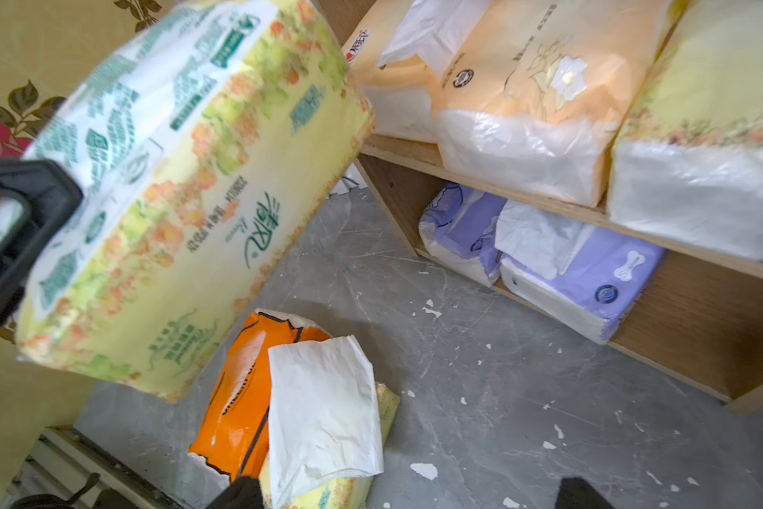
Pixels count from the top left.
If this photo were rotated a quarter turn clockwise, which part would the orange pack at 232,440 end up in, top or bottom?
top
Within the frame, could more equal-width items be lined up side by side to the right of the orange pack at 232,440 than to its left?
yes
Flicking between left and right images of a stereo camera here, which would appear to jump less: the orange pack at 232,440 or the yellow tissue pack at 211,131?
the orange pack
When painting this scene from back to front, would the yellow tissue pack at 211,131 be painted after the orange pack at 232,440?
yes
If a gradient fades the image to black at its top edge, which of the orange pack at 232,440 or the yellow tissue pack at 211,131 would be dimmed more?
the yellow tissue pack
